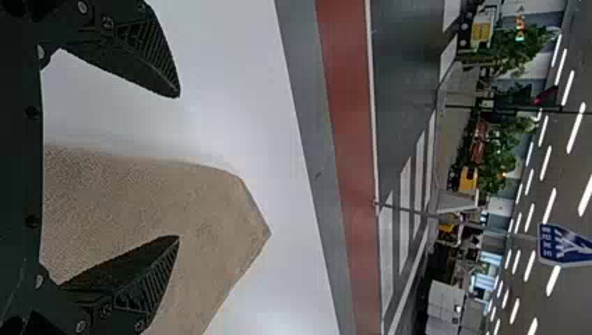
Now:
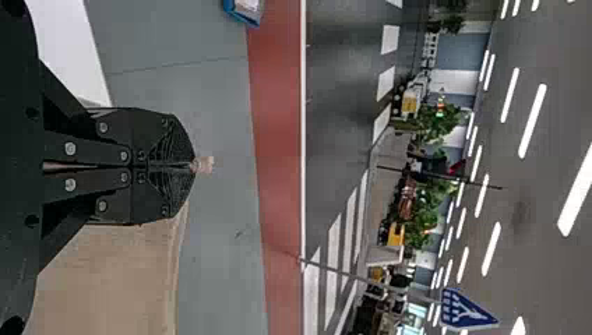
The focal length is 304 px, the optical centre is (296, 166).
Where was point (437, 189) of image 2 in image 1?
[514, 128]
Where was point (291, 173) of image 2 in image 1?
[361, 113]
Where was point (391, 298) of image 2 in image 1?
[464, 245]
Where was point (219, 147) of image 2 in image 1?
[293, 84]
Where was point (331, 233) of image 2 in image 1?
[402, 177]
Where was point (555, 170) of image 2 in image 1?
out of view
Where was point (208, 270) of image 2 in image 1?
hidden
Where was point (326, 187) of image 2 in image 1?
[395, 129]
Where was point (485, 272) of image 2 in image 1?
[581, 212]
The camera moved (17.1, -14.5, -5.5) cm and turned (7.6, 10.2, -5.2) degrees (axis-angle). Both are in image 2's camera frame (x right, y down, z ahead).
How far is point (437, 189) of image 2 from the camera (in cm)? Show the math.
Match in image 1: (514, 128)
Lens distortion: small
With the camera's turn undone = (514, 128) rotated by (-7.6, -10.2, 5.2) degrees = (441, 186)
Parallax in x = 441 − 437 = 4 px, too small to triangulate
Estimated depth ≈ 1245.0 cm
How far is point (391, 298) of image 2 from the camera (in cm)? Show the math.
Match in image 1: (464, 245)
Lens distortion: small
With the camera's turn undone = (464, 245) rotated by (-7.6, -10.2, 5.2) degrees = (396, 294)
Parallax in x = 396 − 391 = 5 px, too small to triangulate
Estimated depth ≈ 970.5 cm
